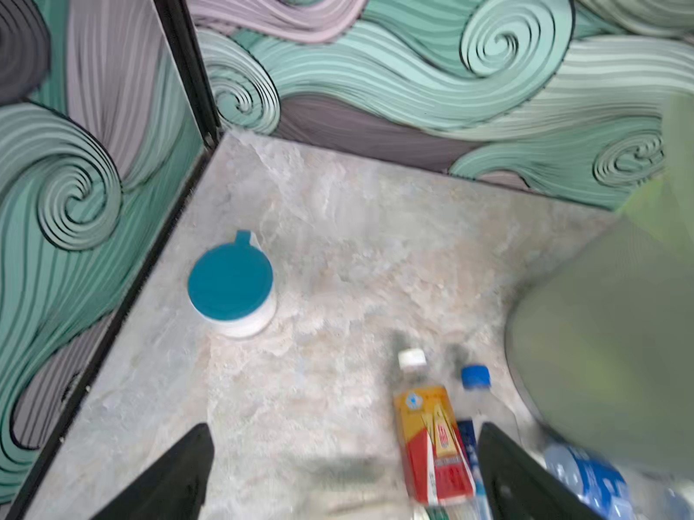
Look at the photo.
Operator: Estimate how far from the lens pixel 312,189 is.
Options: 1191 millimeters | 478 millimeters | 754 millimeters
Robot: 478 millimeters
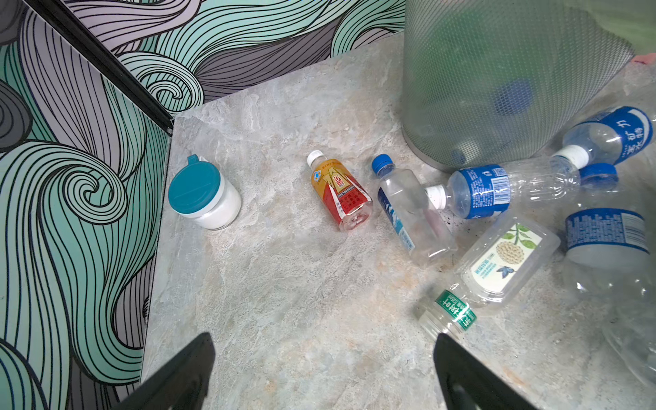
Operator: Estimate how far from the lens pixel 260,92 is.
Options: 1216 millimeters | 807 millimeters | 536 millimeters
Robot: 536 millimeters
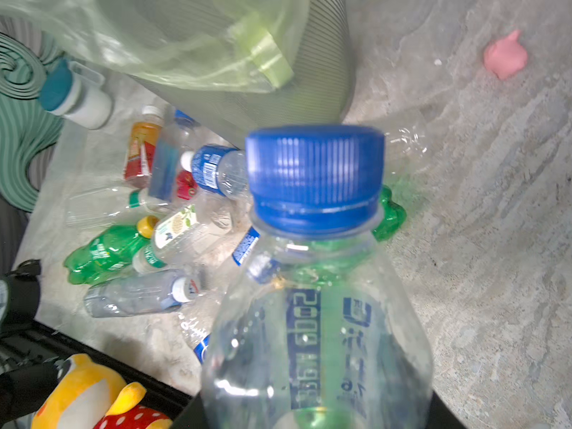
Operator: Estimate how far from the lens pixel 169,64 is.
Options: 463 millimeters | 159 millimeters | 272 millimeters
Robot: 159 millimeters
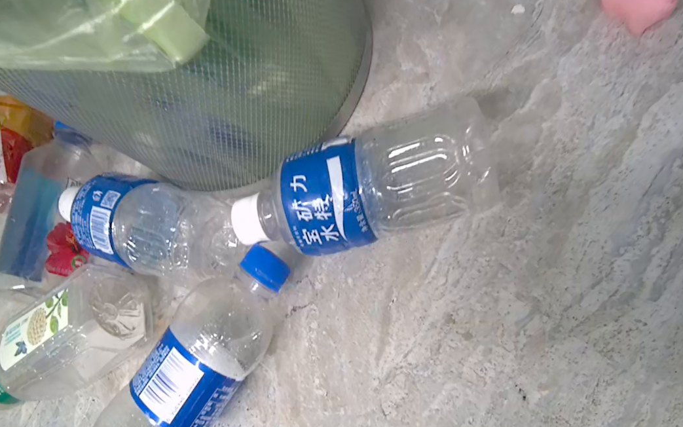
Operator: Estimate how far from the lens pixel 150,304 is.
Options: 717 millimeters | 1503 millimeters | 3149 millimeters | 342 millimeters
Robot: 342 millimeters
